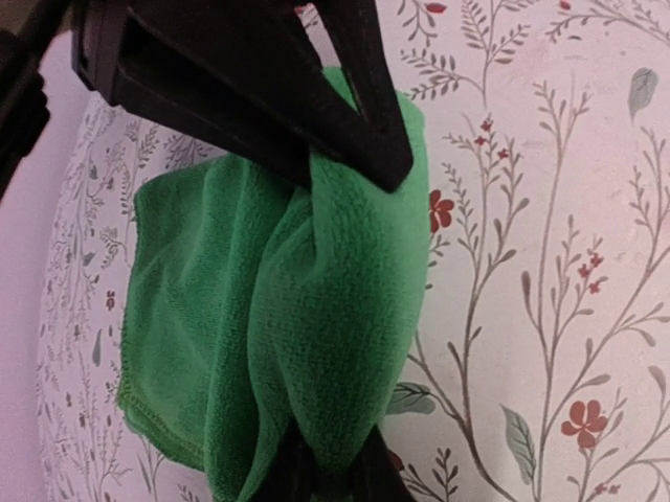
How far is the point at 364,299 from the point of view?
0.08m

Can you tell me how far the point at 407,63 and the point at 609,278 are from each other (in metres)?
0.12

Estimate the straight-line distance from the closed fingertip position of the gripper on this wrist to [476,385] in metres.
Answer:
0.05

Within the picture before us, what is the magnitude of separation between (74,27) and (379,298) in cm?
11.6

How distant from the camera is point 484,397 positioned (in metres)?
0.10

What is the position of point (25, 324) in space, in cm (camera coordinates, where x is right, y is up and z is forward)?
(-39.8, -10.2, 33.8)

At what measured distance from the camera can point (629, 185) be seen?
8.7 centimetres

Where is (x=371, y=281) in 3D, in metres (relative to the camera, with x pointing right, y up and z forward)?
(0.009, -0.008, 0.079)

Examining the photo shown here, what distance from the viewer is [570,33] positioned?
104mm

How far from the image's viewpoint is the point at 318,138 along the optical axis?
8.0 centimetres

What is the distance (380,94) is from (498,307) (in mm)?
74

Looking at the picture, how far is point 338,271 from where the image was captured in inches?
3.12

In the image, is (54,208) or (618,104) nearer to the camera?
(618,104)

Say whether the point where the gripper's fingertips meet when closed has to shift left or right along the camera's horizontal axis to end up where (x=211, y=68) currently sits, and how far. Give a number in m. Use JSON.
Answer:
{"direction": "left", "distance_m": 0.025}

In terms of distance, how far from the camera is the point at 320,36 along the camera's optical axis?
0.561ft

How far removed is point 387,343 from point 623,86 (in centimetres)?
12.4

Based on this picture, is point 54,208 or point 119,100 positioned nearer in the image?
point 119,100

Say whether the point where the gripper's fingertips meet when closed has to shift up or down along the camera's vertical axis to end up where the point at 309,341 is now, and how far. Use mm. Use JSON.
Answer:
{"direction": "up", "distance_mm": 30}

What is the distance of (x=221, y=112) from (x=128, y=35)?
0.109 ft

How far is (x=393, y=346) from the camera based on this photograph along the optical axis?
79 mm

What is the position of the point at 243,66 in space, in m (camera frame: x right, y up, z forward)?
(-0.018, 0.036, 0.064)

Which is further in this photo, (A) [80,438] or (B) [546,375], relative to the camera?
(A) [80,438]

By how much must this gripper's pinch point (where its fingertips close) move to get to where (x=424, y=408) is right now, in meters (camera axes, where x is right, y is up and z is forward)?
(0.031, -0.003, 0.016)

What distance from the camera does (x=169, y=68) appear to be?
0.263ft

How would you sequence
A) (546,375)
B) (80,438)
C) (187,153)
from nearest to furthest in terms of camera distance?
1. (546,375)
2. (187,153)
3. (80,438)

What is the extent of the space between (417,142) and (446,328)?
0.06 m

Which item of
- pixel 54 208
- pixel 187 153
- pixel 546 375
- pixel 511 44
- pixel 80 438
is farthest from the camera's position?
pixel 54 208
